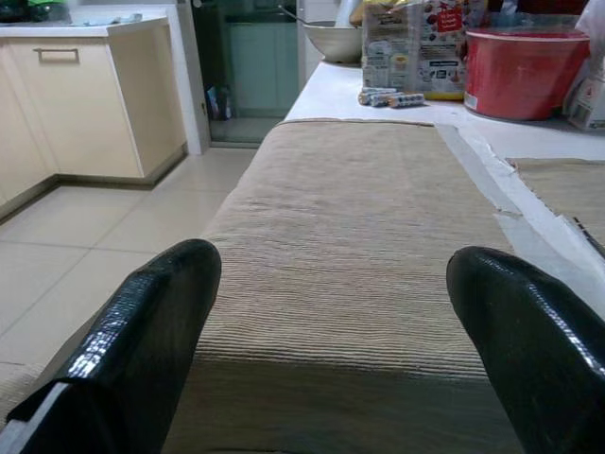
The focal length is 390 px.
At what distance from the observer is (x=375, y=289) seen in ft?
0.607

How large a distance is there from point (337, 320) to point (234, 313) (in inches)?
1.81

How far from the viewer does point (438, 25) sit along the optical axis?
1.501ft

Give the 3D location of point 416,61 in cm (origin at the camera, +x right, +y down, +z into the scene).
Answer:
(14.0, -21.1, 48.6)

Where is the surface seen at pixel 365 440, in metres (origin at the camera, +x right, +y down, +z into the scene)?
(0.027, 0.100, 0.176)

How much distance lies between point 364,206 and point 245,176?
0.347ft

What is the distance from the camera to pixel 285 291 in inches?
7.23

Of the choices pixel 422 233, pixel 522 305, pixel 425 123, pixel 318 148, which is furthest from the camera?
pixel 425 123

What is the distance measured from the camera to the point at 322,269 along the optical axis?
7.84 inches

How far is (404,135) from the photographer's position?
1.244 ft

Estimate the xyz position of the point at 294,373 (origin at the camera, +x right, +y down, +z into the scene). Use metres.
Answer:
(-0.005, 0.059, 0.153)

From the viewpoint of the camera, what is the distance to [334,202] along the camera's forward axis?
0.856 feet

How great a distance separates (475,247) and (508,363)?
1.11 inches

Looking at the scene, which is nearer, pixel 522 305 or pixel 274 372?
pixel 522 305

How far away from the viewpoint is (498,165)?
0.319 meters

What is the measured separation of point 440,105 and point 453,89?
1.19 inches

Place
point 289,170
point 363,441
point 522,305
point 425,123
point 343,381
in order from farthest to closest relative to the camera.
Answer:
point 425,123 > point 289,170 > point 363,441 > point 343,381 > point 522,305

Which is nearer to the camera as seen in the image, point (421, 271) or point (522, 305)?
point (522, 305)

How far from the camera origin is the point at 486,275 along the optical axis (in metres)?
0.085

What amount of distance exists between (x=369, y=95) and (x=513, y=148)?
0.200 meters

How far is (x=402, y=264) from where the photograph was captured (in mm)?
202
